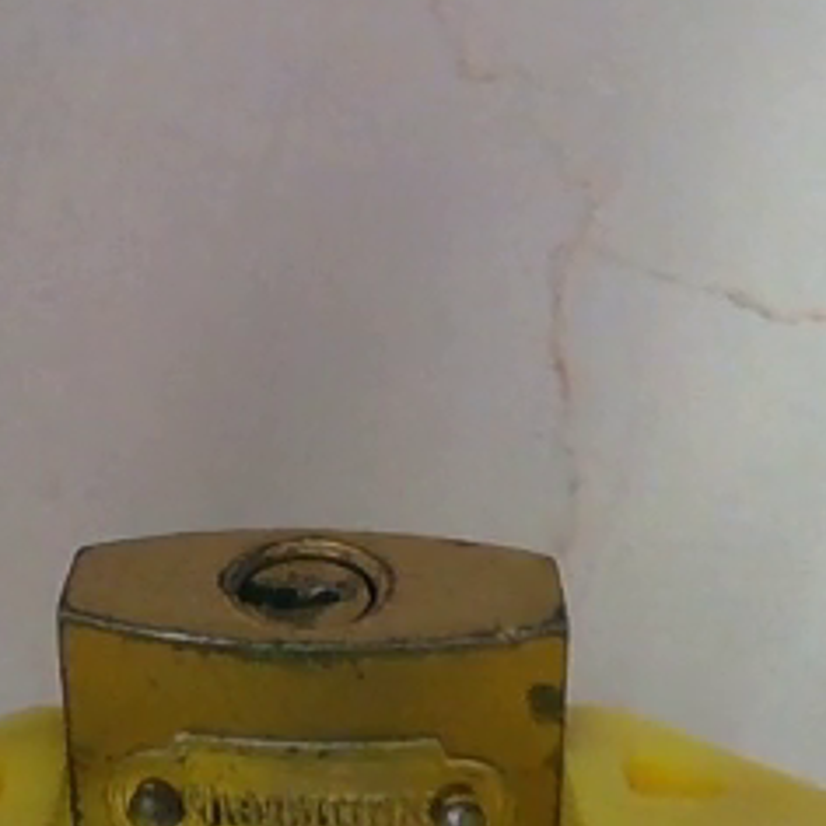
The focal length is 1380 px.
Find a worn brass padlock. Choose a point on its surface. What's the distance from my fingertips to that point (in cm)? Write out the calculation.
Where the fingertips would meet: pixel (318, 790), depth ≈ 9.4 cm
Worn brass padlock: pixel (313, 719), depth ≈ 7.7 cm
Ahead = object depth - fingertip depth = 7.7 - 9.4 = -1.7 cm
Right of the fingertips ≈ -0.1 cm
Down from the fingertips ≈ -1.0 cm
Total distance = sqrt(ahead^2 + right^2 + down^2) = sqrt((-1.7)^2 + (-0.1)^2 + (-1.0)^2) = 2.0 cm
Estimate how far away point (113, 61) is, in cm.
14.1
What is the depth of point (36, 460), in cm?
14.2
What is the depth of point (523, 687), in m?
0.077
